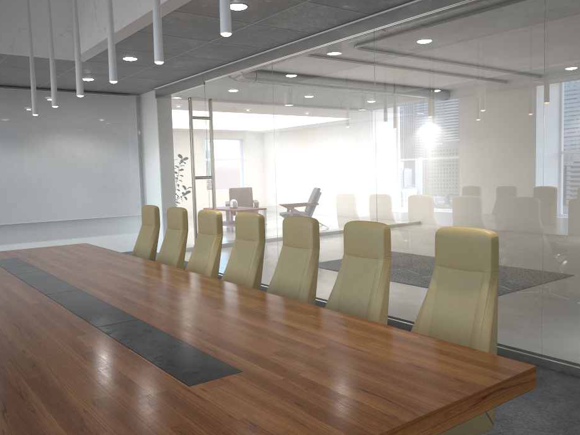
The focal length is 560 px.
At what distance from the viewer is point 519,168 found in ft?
16.2

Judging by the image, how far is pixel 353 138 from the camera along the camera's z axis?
6.61m

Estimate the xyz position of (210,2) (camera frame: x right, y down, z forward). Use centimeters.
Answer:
(-79, -216, 559)

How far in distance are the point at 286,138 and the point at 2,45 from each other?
3952 millimetres

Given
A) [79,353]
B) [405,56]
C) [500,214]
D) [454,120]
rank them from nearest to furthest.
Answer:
[79,353] → [500,214] → [454,120] → [405,56]

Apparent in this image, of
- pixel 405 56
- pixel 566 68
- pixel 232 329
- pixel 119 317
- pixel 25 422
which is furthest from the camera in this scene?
pixel 405 56

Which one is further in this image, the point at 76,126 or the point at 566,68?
the point at 76,126

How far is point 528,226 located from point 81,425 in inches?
162

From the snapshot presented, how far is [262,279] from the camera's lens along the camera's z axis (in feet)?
27.6

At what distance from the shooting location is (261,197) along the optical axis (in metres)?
8.29

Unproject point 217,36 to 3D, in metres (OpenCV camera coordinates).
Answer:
(-0.91, -2.27, 6.99)

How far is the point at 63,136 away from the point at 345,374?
9816 mm

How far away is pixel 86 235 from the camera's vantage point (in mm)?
11339

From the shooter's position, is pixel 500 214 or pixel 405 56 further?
pixel 405 56

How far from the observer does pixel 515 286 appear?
5.05 meters

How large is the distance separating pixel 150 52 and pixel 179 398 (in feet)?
21.4

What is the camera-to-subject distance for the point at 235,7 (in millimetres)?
5708

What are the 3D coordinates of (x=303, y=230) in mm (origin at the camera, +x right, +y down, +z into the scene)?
(115, 112, 4606)

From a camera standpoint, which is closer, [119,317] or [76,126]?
[119,317]

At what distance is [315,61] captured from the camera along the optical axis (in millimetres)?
7079

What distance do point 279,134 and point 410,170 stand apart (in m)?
2.43

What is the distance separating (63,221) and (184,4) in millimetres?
6772

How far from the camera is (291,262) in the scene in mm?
4722
